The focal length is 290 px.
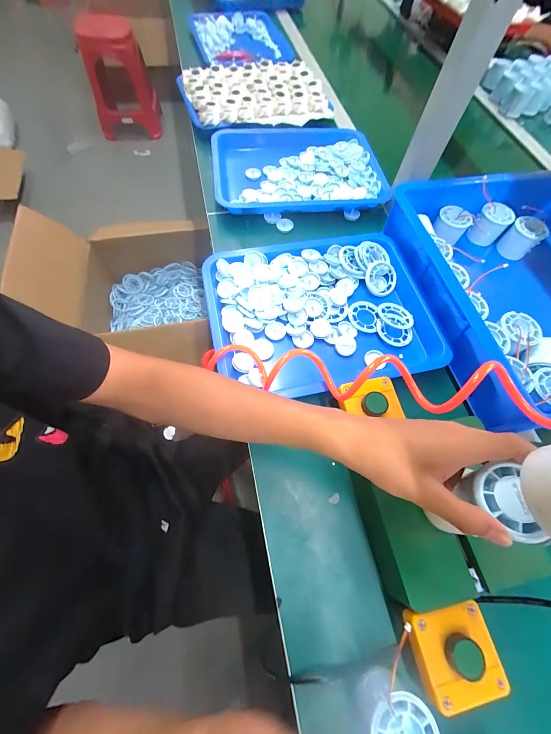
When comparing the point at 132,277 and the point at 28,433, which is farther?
the point at 132,277

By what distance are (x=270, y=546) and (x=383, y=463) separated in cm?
18.1

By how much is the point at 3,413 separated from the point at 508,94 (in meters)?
1.274

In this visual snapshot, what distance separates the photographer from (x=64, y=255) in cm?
94.6

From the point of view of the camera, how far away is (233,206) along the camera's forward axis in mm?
531

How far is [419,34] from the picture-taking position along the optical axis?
1108 mm

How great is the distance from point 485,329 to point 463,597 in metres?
0.320

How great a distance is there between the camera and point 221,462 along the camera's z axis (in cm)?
59.3

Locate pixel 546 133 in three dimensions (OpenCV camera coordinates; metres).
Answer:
(0.744, -0.640, 0.808)

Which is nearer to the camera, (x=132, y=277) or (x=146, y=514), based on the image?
(x=146, y=514)

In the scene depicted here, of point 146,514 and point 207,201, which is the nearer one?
point 146,514

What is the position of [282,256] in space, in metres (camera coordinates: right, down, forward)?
(0.011, -0.181, 0.482)

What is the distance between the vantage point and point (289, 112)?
0.677 m

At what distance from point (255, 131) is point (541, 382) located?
0.719m

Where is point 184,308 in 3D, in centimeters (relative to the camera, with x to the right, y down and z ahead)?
(-32.9, -21.3, 107.1)

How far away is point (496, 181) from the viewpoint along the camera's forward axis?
515mm

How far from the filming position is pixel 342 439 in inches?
9.95

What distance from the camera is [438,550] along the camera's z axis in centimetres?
28.9

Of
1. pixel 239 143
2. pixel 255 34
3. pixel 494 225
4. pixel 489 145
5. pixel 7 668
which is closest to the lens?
pixel 7 668

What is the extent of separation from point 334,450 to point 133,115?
2779mm

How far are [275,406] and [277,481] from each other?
132 millimetres

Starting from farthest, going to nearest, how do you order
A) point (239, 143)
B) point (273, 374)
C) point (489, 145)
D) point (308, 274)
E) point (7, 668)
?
point (489, 145) → point (239, 143) → point (308, 274) → point (273, 374) → point (7, 668)

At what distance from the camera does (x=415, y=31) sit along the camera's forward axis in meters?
1.102
